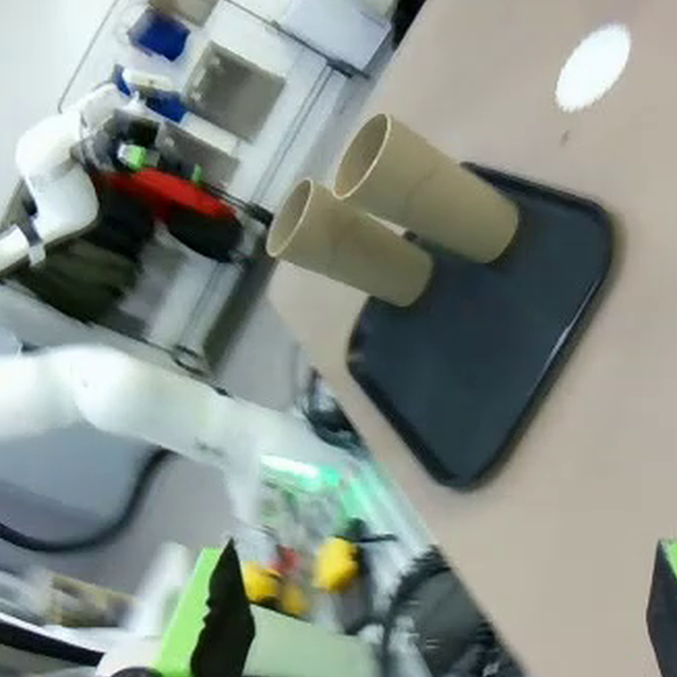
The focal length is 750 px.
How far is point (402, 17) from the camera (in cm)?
360.1
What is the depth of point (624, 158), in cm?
59.5
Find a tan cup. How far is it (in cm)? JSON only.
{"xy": [392, 174], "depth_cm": 60.1}
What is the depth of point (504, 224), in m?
0.67
